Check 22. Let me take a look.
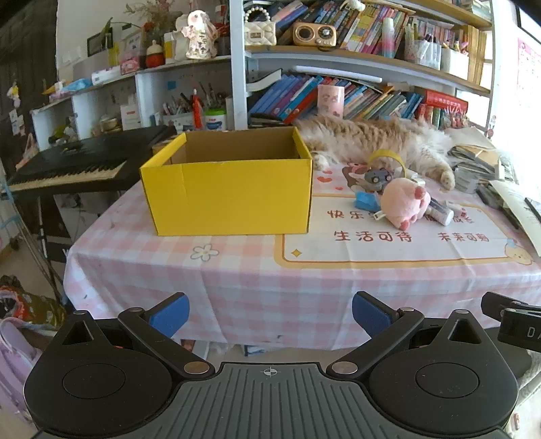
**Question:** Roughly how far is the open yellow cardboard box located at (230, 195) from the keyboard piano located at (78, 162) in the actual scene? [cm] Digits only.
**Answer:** 76.6

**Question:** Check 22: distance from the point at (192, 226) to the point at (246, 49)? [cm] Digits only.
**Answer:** 62.5

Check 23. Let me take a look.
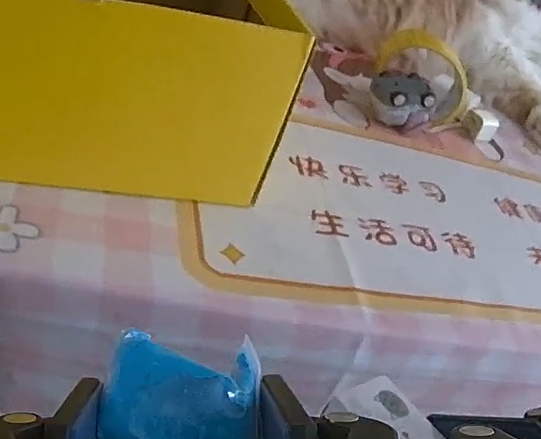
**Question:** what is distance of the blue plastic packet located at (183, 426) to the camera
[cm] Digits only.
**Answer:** 12.9

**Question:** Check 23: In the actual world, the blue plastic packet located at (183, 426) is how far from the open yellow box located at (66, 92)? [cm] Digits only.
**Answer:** 22.1

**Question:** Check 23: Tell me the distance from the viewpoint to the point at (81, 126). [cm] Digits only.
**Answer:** 31.7

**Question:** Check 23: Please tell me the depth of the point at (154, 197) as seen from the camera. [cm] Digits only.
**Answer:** 36.1

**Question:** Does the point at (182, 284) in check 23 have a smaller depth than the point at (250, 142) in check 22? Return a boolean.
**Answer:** true

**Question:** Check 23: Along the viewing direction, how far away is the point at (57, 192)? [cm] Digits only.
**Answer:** 33.7

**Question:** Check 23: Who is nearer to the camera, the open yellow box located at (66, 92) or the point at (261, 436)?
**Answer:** point at (261, 436)

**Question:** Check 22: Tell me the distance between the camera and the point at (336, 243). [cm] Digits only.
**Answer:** 36.4

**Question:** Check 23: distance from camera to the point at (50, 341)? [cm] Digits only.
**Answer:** 30.8

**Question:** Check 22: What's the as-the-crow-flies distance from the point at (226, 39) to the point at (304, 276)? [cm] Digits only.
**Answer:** 82.1

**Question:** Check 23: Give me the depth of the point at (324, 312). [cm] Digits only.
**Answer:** 33.6

